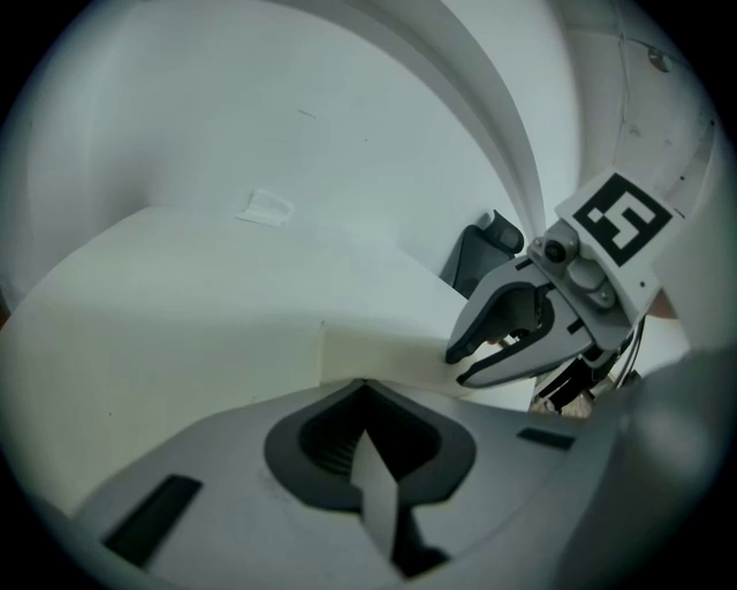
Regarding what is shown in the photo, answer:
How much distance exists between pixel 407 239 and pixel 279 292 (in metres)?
0.605

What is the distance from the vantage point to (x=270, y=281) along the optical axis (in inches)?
7.74

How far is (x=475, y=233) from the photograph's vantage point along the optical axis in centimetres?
82.2

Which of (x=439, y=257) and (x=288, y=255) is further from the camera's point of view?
(x=439, y=257)

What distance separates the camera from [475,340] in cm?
13.6

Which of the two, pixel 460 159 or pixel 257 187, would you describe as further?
pixel 460 159

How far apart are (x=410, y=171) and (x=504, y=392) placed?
635mm

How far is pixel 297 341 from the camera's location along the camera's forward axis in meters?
0.145

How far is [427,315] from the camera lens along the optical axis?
28.8 centimetres

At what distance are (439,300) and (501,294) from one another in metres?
0.254

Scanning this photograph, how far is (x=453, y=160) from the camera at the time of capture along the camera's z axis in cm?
53.2

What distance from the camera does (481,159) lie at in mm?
577

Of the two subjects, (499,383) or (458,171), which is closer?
(499,383)

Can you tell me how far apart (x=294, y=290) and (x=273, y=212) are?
1.081 ft

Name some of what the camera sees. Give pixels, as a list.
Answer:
- case (387, 352)

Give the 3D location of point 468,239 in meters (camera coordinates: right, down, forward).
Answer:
(0.534, -0.296, 0.825)

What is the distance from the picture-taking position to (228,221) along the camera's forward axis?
294 millimetres

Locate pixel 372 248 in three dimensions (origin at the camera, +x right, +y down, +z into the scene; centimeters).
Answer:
(1.5, -13.7, 50.2)
